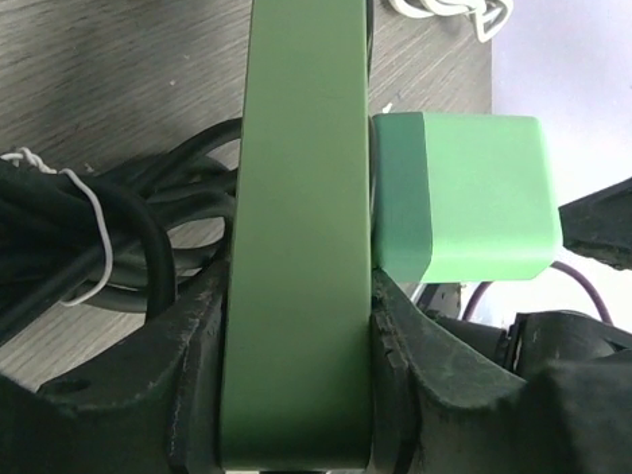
* **excess range of the spot at pixel (231, 32) relative to the spot at pixel (82, 69):** 5.6cm
* **camera range to the spot at pixel (236, 214):** 11.9cm
* **the spot at pixel (192, 441) vs the spot at pixel (111, 53) closest:** the spot at pixel (192, 441)
* **camera depth of the spot at pixel (316, 462):** 10.6cm
* **the spot at pixel (453, 224) depth estimate:** 13.8cm
